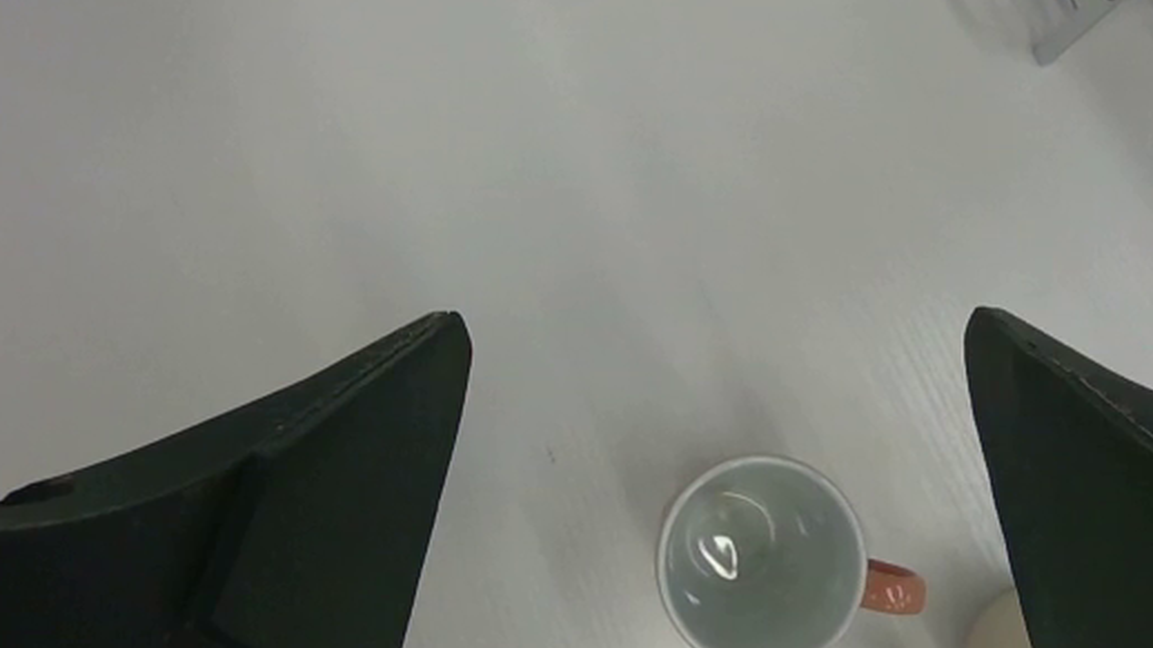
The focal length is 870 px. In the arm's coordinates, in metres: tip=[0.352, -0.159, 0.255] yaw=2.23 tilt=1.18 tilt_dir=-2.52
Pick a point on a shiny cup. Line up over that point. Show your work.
Shiny cup: at (769, 575)
Spot straight below the gripper: (669, 433)
Error right in the picture ≈ 0.040 m
Error up in the picture ≈ -0.056 m
Picture right, in the arm's axes = (cos(yaw), sin(yaw)) = (cos(2.23), sin(2.23)) = (-0.612, 0.790)
Picture up, in the arm's axes = (-sin(yaw), cos(yaw)) = (-0.790, -0.612)
Move = error right × picture right + error up × picture up = 0.040 × (-0.612, 0.790) + (-0.056) × (-0.790, -0.612) = (0.020, 0.066) m
Goal = tip + move = (0.352, -0.159) + (0.020, 0.066) = (0.372, -0.093) m
Distance to move = √(0.020² + 0.066²) = 0.069 m
Already lined up (within 0.02 m)? 0.069 ≥ 0.02, so no
